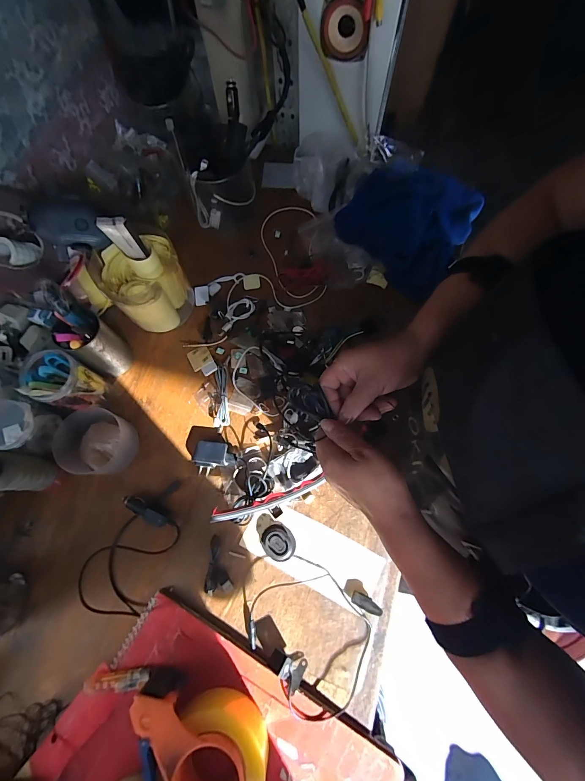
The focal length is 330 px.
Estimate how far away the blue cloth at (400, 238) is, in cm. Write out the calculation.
Endpoints: (461, 181), (392, 286)
Real size: about 23.1 cm
Apparent size = sqrt((461 - 392)^2 + (286 - 181)^2) = 126 px
Depth = focal length * real size / apparent size = 330 * 23.1 / 126 = 60.5 cm
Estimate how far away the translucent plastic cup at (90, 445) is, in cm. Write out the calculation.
Endpoints: (52, 440), (138, 440)
Real size: about 13.4 cm
Apparent size = 138 - 52 = 86 px
Depth = focal length * real size / apparent size = 330 * 13.4 / 86 = 51.4 cm
